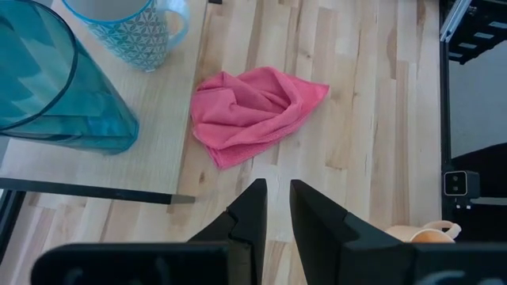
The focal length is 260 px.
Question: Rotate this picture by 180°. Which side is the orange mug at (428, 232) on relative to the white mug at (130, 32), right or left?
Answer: left

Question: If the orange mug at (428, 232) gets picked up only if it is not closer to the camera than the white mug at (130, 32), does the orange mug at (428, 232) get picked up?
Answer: yes

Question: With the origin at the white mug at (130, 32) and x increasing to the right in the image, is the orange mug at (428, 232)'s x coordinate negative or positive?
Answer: positive

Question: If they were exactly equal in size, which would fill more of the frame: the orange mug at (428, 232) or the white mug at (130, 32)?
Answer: the white mug

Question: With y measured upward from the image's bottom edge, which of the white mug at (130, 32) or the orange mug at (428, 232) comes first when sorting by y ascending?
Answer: the orange mug

